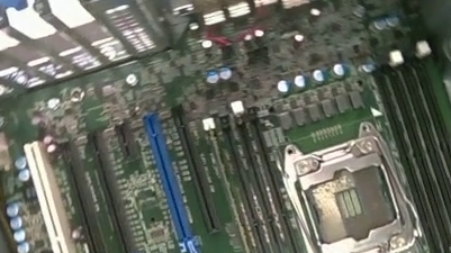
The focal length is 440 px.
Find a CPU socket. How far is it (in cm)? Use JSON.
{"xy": [352, 205], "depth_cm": 30.9}
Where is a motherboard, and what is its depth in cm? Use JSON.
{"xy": [278, 153], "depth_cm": 31.2}
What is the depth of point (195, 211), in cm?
31.0
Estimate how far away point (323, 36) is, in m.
0.318
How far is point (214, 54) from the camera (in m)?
0.316
